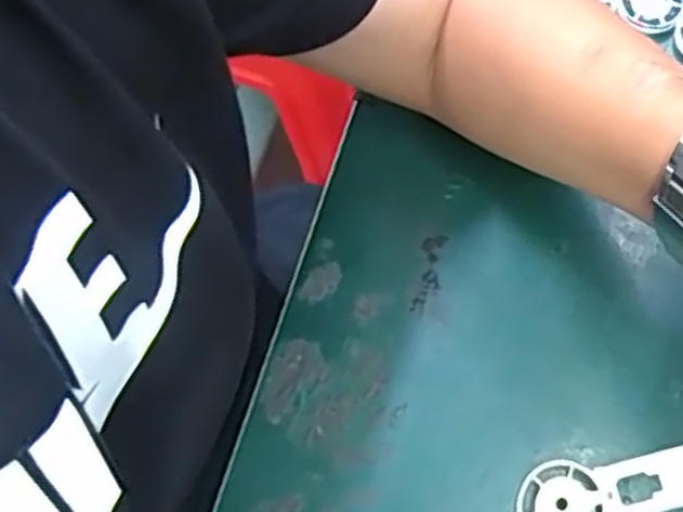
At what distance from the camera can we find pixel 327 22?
32.8 cm

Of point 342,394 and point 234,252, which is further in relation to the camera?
point 342,394

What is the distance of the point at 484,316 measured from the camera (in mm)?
408

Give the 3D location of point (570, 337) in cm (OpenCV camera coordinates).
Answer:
(11.5, 4.1, 39.8)

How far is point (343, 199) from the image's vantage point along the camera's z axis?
44.2cm

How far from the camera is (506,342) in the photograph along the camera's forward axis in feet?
1.315

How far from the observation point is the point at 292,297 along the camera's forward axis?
1.414ft

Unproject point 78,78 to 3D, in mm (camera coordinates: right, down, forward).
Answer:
(-74, -53, 260)

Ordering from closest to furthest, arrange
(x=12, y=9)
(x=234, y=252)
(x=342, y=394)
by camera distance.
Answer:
1. (x=12, y=9)
2. (x=234, y=252)
3. (x=342, y=394)

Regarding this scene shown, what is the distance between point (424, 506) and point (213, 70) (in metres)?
0.211

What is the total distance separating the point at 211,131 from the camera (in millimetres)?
352

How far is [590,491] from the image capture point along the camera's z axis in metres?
0.356

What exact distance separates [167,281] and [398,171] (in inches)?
6.30

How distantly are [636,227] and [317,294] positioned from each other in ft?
0.556

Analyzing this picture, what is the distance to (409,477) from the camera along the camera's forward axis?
1.263 ft

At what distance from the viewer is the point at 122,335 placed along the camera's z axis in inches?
12.37

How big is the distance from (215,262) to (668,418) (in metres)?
0.218

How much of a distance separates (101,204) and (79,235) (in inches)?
0.45

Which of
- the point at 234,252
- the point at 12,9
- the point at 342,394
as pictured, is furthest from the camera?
the point at 342,394

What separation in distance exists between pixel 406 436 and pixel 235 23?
20.1 centimetres

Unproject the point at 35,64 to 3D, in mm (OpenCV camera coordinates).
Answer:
(-83, -54, 250)
